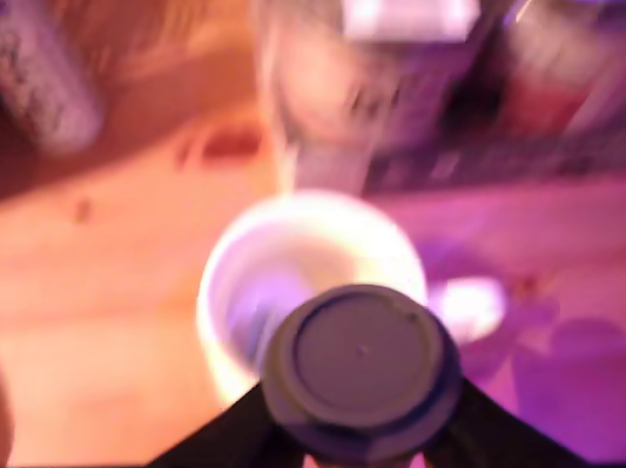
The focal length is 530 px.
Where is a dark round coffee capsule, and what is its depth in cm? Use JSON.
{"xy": [363, 367], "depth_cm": 8.1}
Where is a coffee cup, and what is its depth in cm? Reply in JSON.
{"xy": [298, 241], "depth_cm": 22.1}
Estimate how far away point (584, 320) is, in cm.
28.8
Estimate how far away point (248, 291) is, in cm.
22.2
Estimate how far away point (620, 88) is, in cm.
25.0
